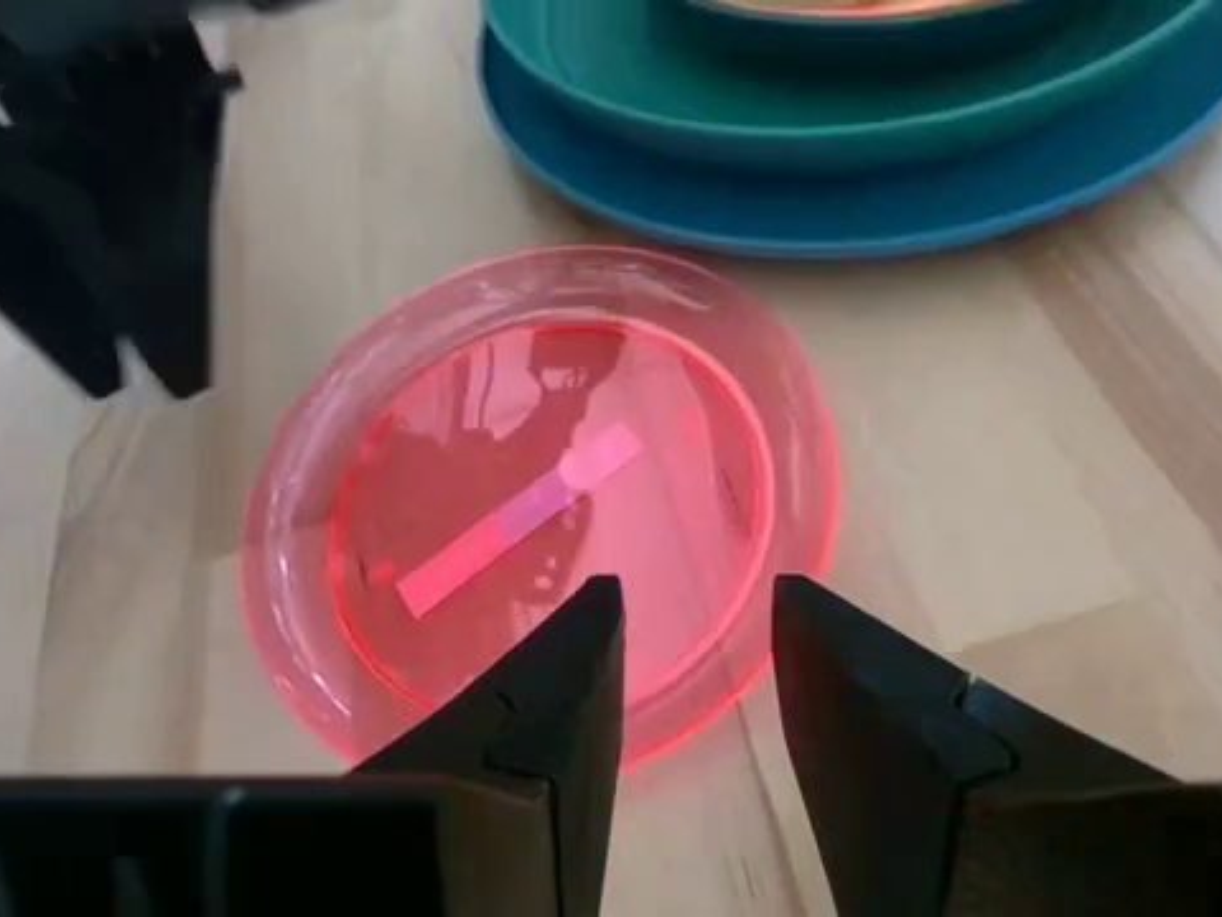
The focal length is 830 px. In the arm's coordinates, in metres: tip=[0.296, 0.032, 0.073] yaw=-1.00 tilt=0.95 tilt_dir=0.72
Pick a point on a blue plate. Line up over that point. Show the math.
Blue plate: at (917, 207)
Going straight down, the gripper lands at: (757, 755)
Gap right in the picture ≈ 0.055 m
Gap up in the picture ≈ 0.138 m
Picture right, in the arm's axes = (cos(yaw), sin(yaw)) = (cos(-1.00), sin(-1.00)) = (0.540, -0.841)
Picture up, in the arm's axes = (-sin(yaw), cos(yaw)) = (0.841, 0.540)
Move = gap right × picture right + gap up × picture up = 0.055 × (0.540, -0.841) + 0.138 × (0.841, 0.540) = (0.146, 0.028) m
New position = tip + move = (0.296, 0.032) + (0.146, 0.028) = (0.442, 0.060) m
Length of the move = √(0.146² + 0.028²) = 0.149 m
Already lined up (within 0.02 m)? 0.149 ≥ 0.02, so no
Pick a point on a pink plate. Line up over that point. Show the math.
Pink plate: at (561, 431)
Going straight down, the gripper lands at: (757, 755)
Gap right in the picture ≈ -0.048 m
Gap up in the picture ≈ 0.089 m
Picture right, in the arm's axes = (cos(yaw), sin(yaw)) = (cos(-1.00), sin(-1.00)) = (0.540, -0.841)
Picture up, in the arm's axes = (-sin(yaw), cos(yaw)) = (0.841, 0.540)
Move = gap right × picture right + gap up × picture up = -0.048 × (0.540, -0.841) + 0.089 × (0.841, 0.540) = (0.049, 0.088) m
New position = tip + move = (0.296, 0.032) + (0.049, 0.088) = (0.345, 0.120) m
Length of the move = √(0.049² + 0.088²) = 0.101 m
Already lined up (within 0.02 m)? 0.101 ≥ 0.02, so no
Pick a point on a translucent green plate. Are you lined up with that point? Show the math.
Translucent green plate: at (617, 54)
Going straight down, the gripper lands at: (757, 755)
Gap right in the picture ≈ -0.028 m
Gap up in the picture ≈ 0.228 m
Picture right, in the arm's axes = (cos(yaw), sin(yaw)) = (cos(-1.00), sin(-1.00)) = (0.540, -0.841)
Picture up, in the arm's axes = (-sin(yaw), cos(yaw)) = (0.841, 0.540)
Move = gap right × picture right + gap up × picture up = -0.028 × (0.540, -0.841) + 0.228 × (0.841, 0.540) = (0.177, 0.147) m
New position = tip + move = (0.296, 0.032) + (0.177, 0.147) = (0.473, 0.179) m
Length of the move = √(0.177² + 0.147²) = 0.230 m
Lined up (within 0.02 m)? 0.230 ≥ 0.02, so no
